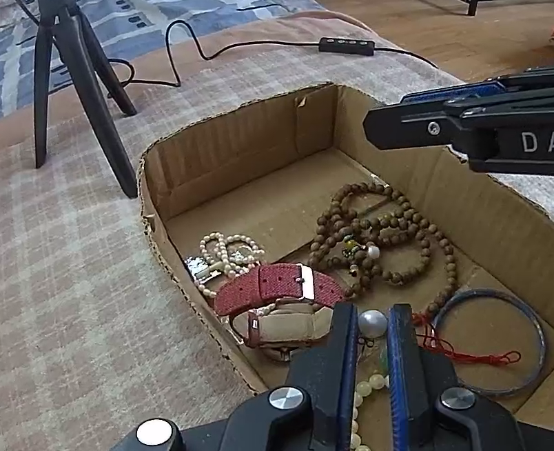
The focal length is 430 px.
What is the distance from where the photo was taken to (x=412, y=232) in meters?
0.268

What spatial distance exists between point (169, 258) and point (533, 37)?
1.784 metres

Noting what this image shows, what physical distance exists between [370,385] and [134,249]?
18.6 centimetres

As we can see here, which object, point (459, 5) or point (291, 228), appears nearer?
point (291, 228)

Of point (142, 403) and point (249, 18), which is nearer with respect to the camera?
point (142, 403)

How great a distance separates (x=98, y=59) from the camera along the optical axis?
13.87 inches

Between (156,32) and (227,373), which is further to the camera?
(156,32)

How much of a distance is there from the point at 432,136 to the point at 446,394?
0.349ft

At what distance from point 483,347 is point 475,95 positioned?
5.76 inches

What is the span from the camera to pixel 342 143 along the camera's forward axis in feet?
1.101

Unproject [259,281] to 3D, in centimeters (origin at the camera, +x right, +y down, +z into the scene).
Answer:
(-0.8, 2.6, 19.5)

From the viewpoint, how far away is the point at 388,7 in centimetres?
157.4

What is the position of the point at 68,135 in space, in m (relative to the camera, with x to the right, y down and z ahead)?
(-0.228, -0.091, 0.411)

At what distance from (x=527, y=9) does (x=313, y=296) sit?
86.28 inches

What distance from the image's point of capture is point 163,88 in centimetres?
45.7

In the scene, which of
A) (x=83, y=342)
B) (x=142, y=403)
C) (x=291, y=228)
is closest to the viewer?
(x=142, y=403)

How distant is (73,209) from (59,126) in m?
0.152

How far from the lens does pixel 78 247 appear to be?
0.300 meters

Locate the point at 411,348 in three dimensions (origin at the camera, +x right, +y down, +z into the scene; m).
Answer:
(0.031, 0.030, 0.095)

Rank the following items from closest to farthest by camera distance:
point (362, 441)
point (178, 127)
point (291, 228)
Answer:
point (362, 441)
point (291, 228)
point (178, 127)

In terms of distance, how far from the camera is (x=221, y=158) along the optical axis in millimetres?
301

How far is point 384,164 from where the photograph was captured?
305 millimetres

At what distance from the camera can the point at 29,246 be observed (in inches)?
11.98
